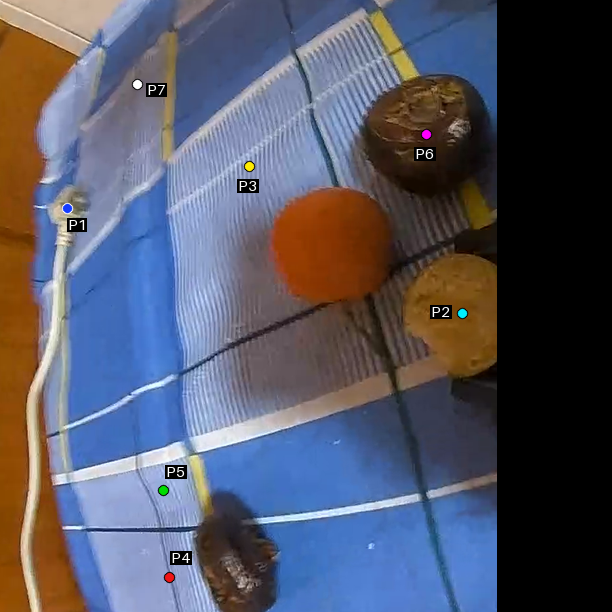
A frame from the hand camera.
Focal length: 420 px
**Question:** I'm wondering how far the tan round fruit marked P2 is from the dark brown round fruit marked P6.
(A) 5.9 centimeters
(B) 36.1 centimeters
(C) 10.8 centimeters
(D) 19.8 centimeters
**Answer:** (A) 5.9 centimeters

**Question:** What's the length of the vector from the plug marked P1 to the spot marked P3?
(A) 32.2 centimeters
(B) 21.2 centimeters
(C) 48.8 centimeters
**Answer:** (B) 21.2 centimeters

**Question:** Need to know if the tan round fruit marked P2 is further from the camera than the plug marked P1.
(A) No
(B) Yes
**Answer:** (A) No

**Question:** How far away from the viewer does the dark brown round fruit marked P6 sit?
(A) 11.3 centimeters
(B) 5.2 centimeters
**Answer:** (A) 11.3 centimeters

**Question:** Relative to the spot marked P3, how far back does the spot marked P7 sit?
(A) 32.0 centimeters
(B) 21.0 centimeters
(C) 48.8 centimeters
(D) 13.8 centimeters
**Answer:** (D) 13.8 centimeters

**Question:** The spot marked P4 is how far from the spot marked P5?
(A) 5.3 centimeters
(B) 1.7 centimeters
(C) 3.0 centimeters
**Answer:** (A) 5.3 centimeters

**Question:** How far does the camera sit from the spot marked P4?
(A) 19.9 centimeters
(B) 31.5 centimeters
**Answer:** (A) 19.9 centimeters

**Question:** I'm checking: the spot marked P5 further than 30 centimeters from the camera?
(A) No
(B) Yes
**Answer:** (A) No

